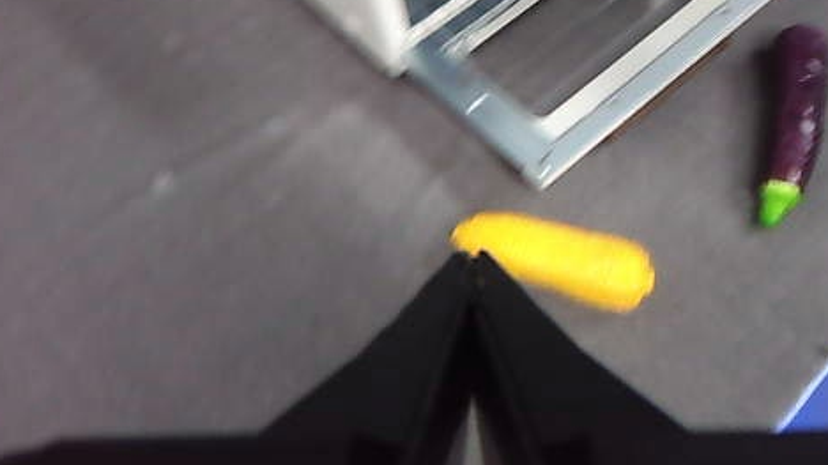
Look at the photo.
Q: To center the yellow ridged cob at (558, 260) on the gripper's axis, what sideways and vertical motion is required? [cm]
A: 5.6 cm to the right, 19.8 cm down
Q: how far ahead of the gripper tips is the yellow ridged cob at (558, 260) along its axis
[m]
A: ~0.347 m
